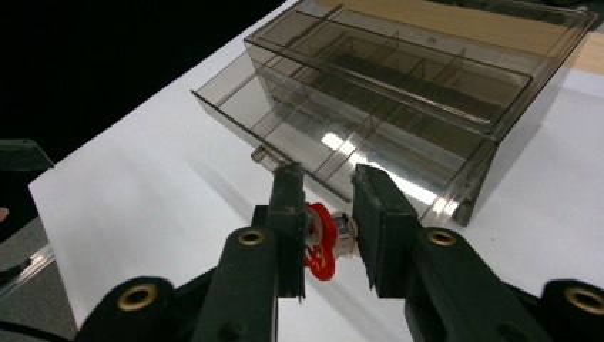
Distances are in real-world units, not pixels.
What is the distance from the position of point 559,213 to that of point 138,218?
0.385 m

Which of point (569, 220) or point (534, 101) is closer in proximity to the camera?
point (534, 101)

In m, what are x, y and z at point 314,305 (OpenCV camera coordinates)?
(0.010, 0.104, 0.237)

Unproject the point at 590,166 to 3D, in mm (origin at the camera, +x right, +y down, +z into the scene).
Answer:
(231, -4, 246)

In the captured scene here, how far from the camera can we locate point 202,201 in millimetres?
326

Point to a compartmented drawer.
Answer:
[299, 117]

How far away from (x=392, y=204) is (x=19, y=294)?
163.5cm

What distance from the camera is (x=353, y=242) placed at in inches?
3.76

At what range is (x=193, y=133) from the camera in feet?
1.307

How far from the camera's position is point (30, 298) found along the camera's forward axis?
1.163 metres

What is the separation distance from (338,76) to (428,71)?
7.7cm

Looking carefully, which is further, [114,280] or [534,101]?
[114,280]

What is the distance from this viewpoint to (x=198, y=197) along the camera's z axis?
33.2 cm

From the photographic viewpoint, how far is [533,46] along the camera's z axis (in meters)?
0.214

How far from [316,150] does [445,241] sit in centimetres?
25.3

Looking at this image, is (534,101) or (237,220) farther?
(237,220)

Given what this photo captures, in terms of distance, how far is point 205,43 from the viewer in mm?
1029

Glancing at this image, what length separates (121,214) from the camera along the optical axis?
34.5cm
